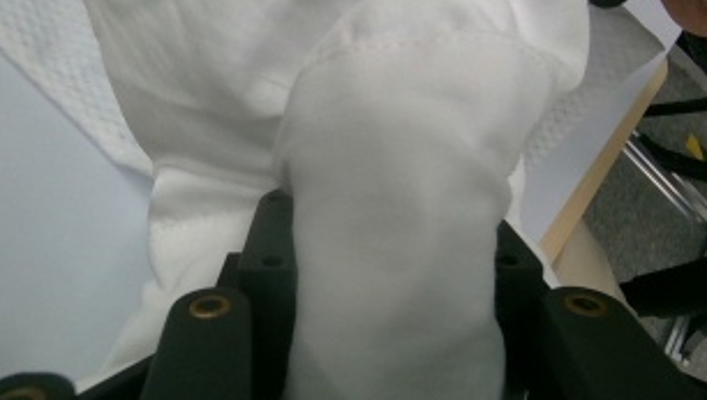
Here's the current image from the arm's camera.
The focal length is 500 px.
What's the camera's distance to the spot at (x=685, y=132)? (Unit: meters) I'd estimate 1.703 metres.
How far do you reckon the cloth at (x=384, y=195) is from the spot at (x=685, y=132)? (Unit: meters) The distance is about 1.963 metres.
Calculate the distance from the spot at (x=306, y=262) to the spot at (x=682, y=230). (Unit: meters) The distance is about 1.727 metres.
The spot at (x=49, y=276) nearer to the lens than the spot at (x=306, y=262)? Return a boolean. false
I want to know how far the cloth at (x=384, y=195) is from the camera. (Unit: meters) It's about 0.079 metres away.
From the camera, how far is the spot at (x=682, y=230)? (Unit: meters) 1.514 metres or so.
